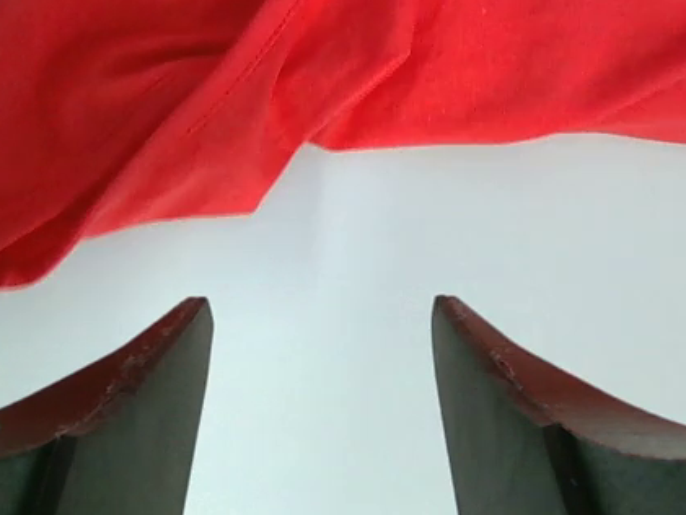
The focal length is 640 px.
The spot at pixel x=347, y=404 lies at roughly 26 cm from the camera.
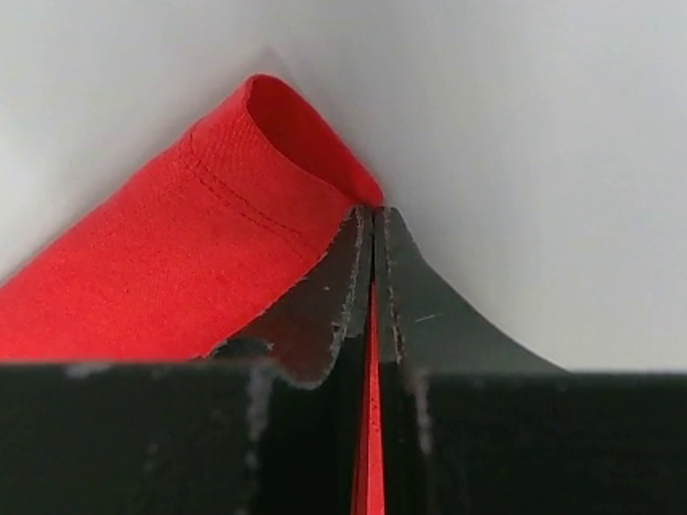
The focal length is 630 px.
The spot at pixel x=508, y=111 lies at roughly 13 cm from the camera.
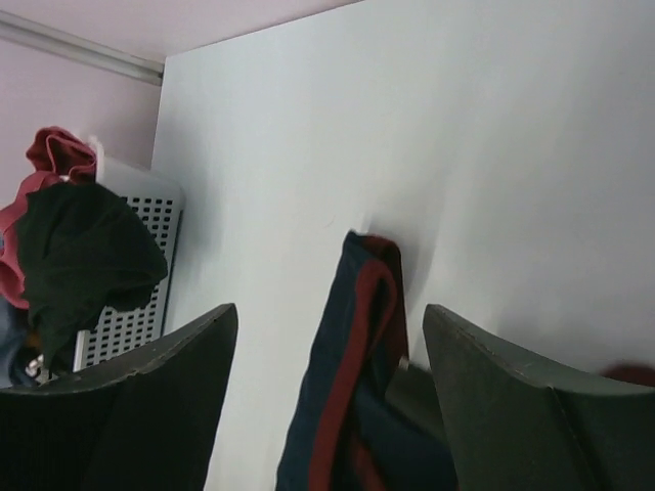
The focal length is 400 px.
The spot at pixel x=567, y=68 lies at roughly 20 cm from the camera.
